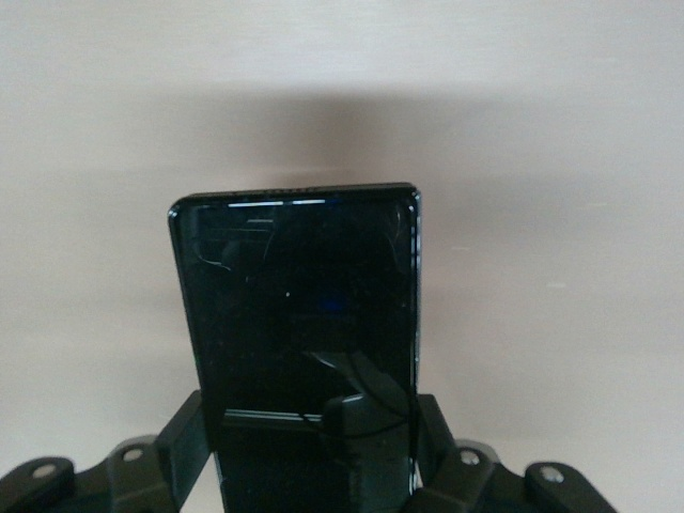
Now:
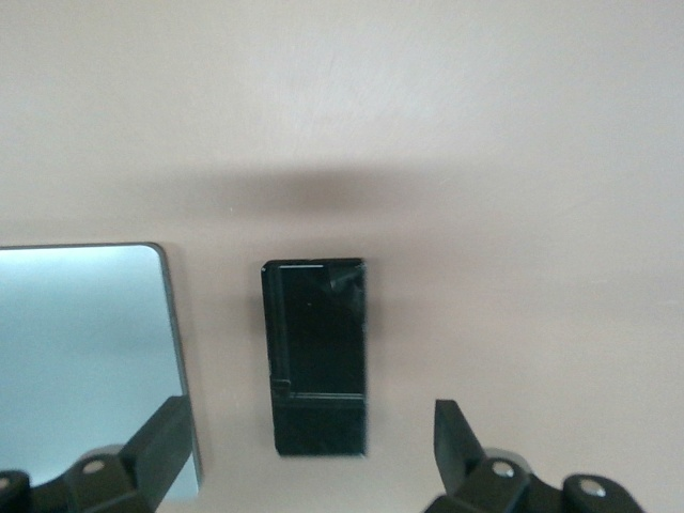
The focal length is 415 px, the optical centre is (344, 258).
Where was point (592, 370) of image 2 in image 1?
[453, 367]
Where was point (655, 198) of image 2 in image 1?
[553, 129]
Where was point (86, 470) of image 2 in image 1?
on the gripper
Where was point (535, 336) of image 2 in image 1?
hidden
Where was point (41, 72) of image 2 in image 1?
out of view
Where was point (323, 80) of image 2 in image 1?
out of view
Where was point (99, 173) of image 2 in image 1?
out of view
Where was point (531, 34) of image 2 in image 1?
out of view
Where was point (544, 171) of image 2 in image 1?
[379, 72]
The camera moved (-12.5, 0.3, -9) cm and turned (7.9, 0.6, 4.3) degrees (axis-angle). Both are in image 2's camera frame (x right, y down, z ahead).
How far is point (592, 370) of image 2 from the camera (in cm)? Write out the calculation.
Match in image 1: (453, 367)
Lens distortion: small
Corrected for the turn = (453, 367) rotated by (-7.9, -0.6, -4.3) degrees = (464, 422)
Parallax in x = 464 - 592 = -128 px
Pixels from centre = 464 - 344 = 120 px
Depth = (focal length × move right - pixels from centre × move ahead) / parallax = (415 × (-12.5) - 120 × (-9)) / (-128) = (-5187.5 - (-1080)) / (-128) = -4107.5 / (-128) = 32.1 cm
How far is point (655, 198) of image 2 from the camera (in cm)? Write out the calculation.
Match in image 1: (553, 129)
Lens distortion: small
Corrected for the turn = (553, 129) rotated by (-7.9, -0.6, -4.3) degrees = (533, 176)
Parallax in x = 533 - 655 = -122 px
Pixels from centre = 533 - 344 = 189 px
Depth = (focal length × move right - pixels from centre × move ahead) / parallax = (415 × (-12.5) - 189 × (-9)) / (-122) = (-5187.5 - (-1701)) / (-122) = -3486.5 / (-122) = 28.6 cm
